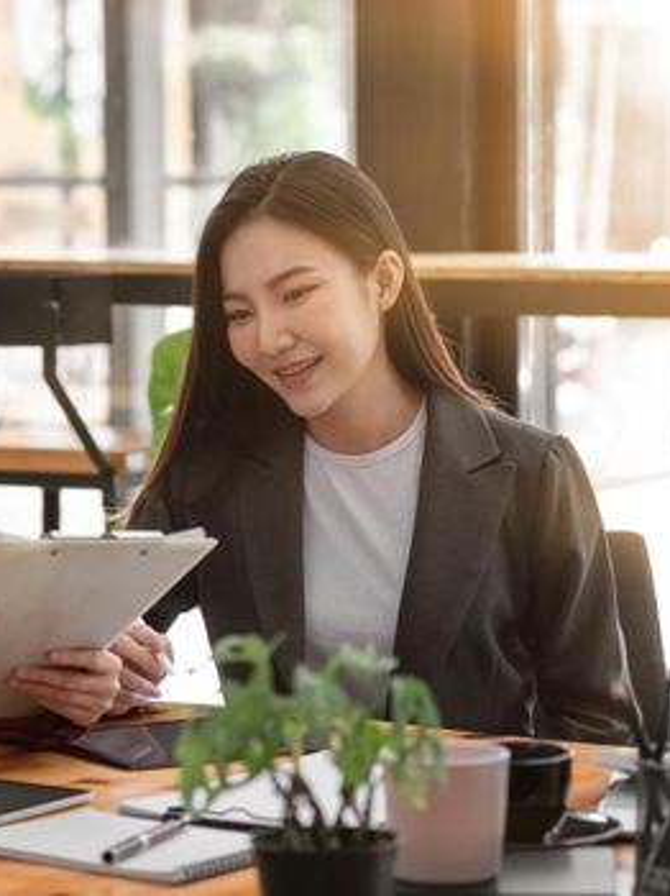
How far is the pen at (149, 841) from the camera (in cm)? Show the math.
Edges: (101, 860), (186, 820)
Real size across the view ≈ 6.8 cm
Apparent size = √((186 - 101)² + (860 - 820)²) = 94 px
Focal length ≈ 3870 px
Depth = focal length × real size / apparent size = 3870 × 6.8 / 94 = 280.0 cm
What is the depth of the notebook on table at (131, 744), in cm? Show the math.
Edges: (62, 748), (179, 740)
Real size across the view ≈ 9.6 cm
Apparent size = √((179 - 62)² + (748 - 740)²) = 117 px
Depth = focal length × real size / apparent size = 3870 × 9.6 / 117 = 317.5 cm
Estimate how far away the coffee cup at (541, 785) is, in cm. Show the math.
Edges: (538, 740), (540, 844)
Real size across the view ≈ 7.2 cm
Apparent size = √((540 - 538)² + (844 - 740)²) = 104 px
Depth = focal length × real size / apparent size = 3870 × 7.2 / 104 = 267.9 cm
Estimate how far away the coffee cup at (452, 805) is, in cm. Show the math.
Edges: (450, 738), (450, 886)
Real size across the view ≈ 9.8 cm
Apparent size = 886 - 738 = 148 px
Depth = focal length × real size / apparent size = 3870 × 9.8 / 148 = 256.3 cm
